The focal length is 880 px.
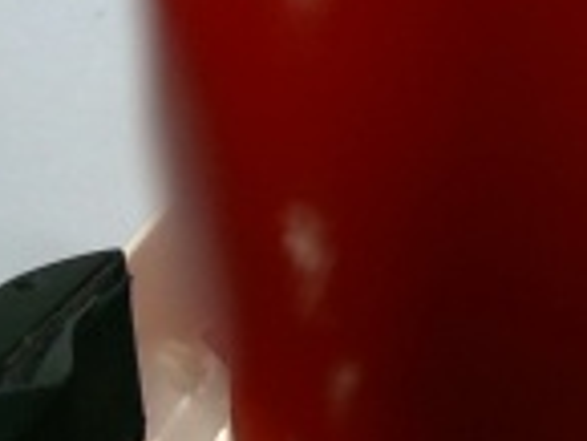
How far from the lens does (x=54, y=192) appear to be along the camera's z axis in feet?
1.073

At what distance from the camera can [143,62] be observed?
1.177ft

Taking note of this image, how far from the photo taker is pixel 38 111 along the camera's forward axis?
1.164ft

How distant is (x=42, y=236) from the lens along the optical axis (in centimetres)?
31.6

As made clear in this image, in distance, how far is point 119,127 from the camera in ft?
1.115

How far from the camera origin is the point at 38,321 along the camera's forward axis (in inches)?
3.20

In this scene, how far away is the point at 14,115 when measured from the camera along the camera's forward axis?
1.166ft

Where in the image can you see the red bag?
[483,256]
